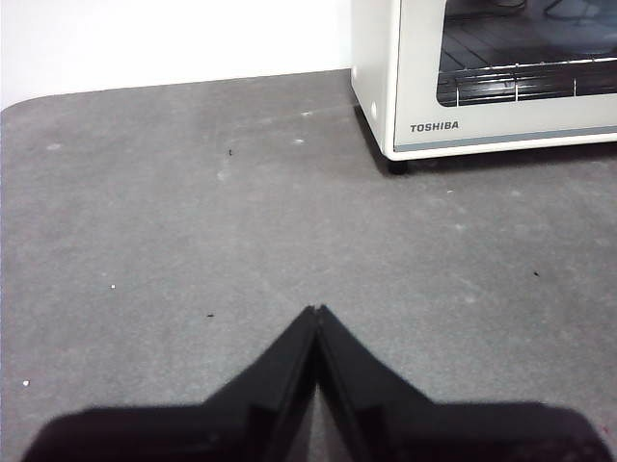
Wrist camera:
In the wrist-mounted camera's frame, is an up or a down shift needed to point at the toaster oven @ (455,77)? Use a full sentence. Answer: In my own camera frame, to point at the toaster oven @ (455,77) I have to go up.
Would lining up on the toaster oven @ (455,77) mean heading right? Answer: Yes
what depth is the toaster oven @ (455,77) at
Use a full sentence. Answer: In this image, the depth of the toaster oven @ (455,77) is roughly 35.3 centimetres.
